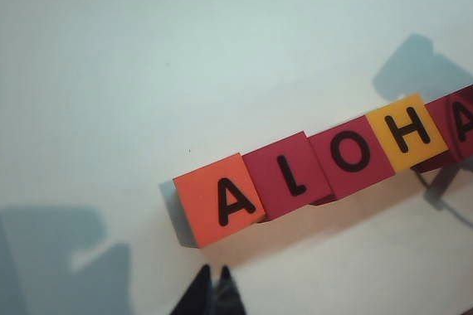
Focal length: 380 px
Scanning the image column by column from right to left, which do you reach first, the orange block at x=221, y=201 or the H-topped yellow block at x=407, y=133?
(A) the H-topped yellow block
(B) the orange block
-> A
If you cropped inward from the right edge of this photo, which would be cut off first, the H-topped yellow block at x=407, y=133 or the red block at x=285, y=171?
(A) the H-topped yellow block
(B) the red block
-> A
